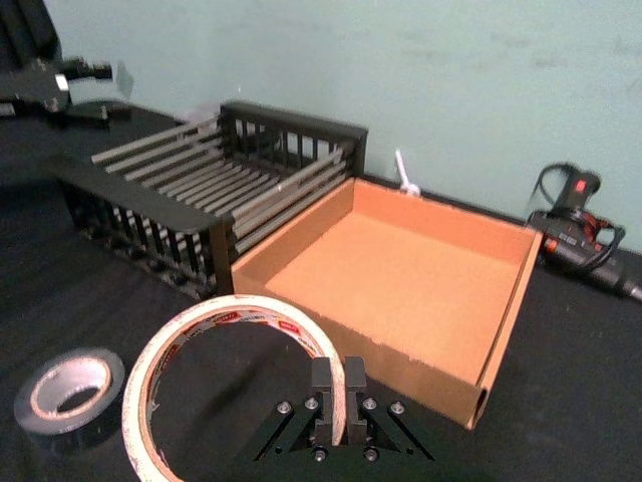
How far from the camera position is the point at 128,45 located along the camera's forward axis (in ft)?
2.501

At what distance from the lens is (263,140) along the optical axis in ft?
1.731

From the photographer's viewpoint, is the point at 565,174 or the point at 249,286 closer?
the point at 249,286

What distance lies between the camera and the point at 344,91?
1.738 ft

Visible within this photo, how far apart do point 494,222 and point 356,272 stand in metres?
0.142

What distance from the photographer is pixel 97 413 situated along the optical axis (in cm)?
22.2

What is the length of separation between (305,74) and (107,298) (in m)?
0.393

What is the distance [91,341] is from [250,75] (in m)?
0.469

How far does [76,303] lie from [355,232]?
0.889ft

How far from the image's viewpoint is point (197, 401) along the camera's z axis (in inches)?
10.17

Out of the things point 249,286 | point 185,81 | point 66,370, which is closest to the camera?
point 66,370

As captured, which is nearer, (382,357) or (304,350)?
(382,357)

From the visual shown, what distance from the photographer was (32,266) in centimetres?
37.4

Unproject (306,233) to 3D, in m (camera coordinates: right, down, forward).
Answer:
(-0.017, -0.013, 0.387)

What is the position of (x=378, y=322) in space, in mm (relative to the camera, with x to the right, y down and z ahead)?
(45, 61, 319)

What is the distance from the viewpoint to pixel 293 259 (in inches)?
14.96

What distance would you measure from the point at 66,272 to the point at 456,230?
381 millimetres

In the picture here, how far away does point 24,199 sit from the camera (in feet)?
1.608

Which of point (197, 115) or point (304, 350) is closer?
point (304, 350)

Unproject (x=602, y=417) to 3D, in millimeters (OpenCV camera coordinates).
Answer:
(179, 109, 251)

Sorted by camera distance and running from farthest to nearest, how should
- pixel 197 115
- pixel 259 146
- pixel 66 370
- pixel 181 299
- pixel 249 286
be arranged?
pixel 197 115, pixel 259 146, pixel 181 299, pixel 249 286, pixel 66 370

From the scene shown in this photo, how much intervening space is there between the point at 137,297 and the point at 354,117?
1.180 feet

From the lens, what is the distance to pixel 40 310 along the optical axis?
325 mm
